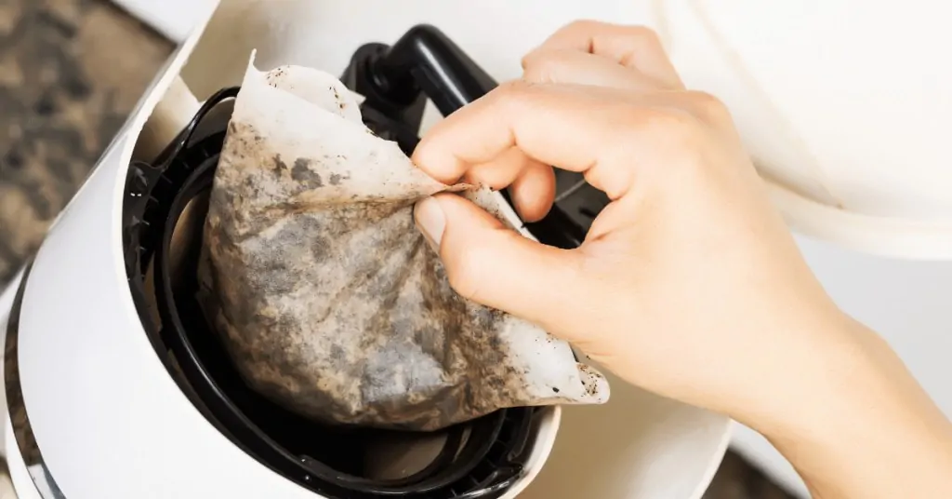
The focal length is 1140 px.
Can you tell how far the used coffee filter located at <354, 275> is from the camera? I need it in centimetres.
That's 39.6 cm.
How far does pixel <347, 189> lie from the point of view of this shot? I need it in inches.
The depth is 14.4 in.
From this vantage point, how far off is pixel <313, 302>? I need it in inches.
It's roughly 15.5 in from the lens.
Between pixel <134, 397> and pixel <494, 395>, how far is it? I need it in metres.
roughly 0.120 m
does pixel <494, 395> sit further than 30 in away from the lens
no
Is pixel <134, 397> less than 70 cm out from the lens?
yes
